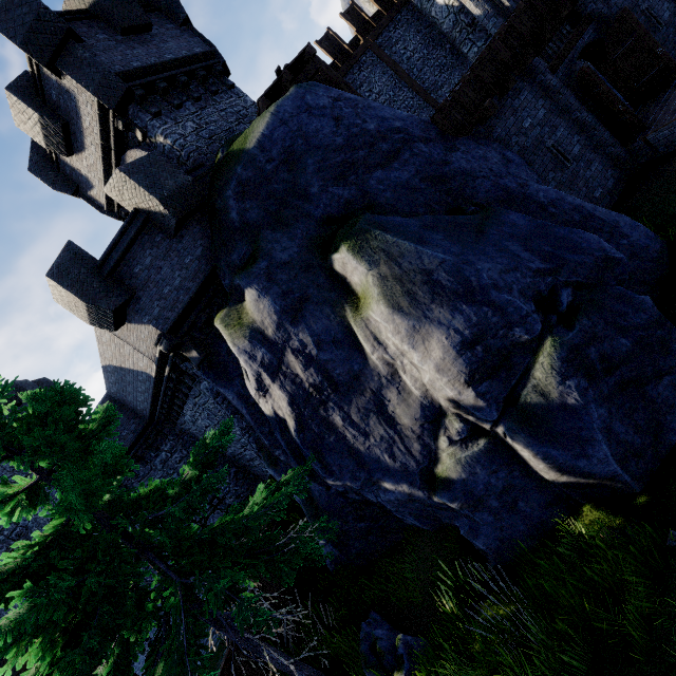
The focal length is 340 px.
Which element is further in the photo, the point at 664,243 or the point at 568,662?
the point at 664,243

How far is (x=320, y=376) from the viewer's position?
7441mm

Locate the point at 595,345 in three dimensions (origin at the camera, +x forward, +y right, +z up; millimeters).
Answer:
(5414, 4120, -127)

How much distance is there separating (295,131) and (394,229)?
15.3 ft

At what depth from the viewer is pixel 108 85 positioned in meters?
10.0

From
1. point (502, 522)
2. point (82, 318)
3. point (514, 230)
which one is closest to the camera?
point (502, 522)

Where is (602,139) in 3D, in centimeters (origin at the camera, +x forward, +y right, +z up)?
(1005, 787, 589)

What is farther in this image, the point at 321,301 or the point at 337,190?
the point at 337,190

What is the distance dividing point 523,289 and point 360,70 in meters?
15.9

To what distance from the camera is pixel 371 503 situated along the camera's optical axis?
8.72 metres

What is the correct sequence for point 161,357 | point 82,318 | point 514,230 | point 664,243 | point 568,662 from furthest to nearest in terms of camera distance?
1. point 161,357
2. point 82,318
3. point 664,243
4. point 514,230
5. point 568,662

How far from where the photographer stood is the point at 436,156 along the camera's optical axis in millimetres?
8383

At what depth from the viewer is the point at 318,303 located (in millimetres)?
7594

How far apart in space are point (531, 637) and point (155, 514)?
600cm

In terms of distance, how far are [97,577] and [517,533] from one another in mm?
6912

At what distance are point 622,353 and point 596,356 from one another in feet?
1.49

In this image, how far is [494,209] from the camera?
7.45 meters

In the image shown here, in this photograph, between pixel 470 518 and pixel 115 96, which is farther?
pixel 115 96

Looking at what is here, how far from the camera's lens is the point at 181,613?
17.7 feet

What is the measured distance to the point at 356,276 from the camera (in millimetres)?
7043

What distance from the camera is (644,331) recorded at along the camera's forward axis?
18.4 ft

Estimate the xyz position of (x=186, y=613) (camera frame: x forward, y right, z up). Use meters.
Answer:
(5.19, -2.33, -4.22)

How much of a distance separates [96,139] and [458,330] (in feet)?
43.8
